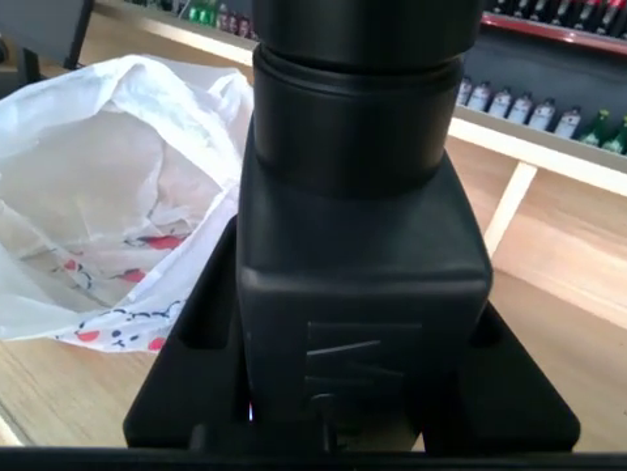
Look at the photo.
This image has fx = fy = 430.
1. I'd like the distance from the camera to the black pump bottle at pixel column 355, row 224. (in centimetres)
6.4 centimetres.
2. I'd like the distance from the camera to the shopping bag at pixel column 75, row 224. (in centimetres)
40.3 centimetres.
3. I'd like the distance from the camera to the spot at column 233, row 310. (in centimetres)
8.4 centimetres.
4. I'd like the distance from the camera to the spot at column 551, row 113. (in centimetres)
120.0 centimetres.
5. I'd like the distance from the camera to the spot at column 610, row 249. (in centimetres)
47.3 centimetres.
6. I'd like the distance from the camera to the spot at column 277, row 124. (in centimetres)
6.5 centimetres.
